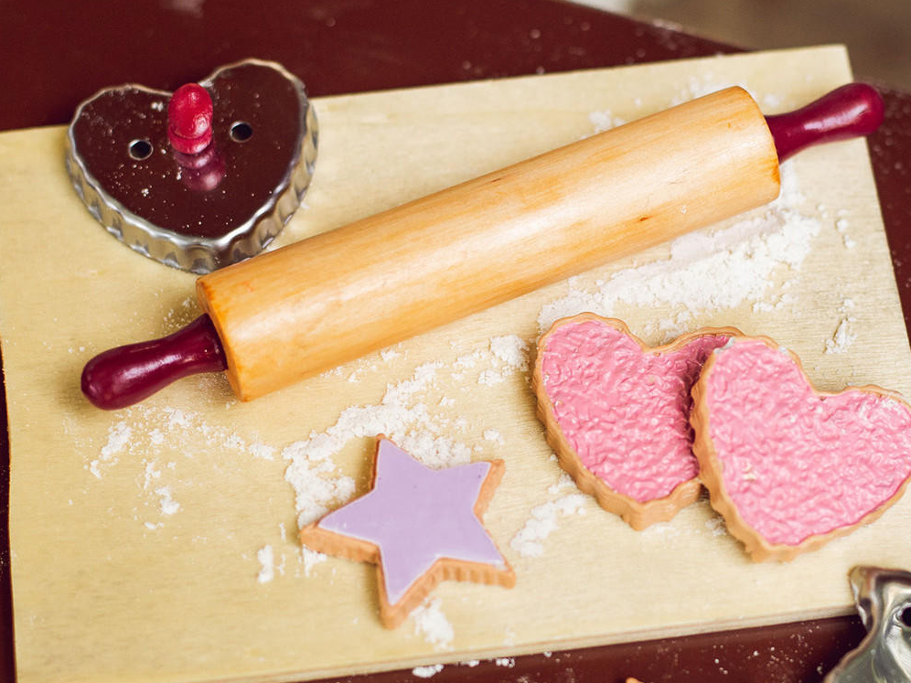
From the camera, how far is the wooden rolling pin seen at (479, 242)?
17.3 in.
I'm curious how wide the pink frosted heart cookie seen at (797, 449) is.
2.1 in.
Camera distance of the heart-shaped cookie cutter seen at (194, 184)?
18.1 in.
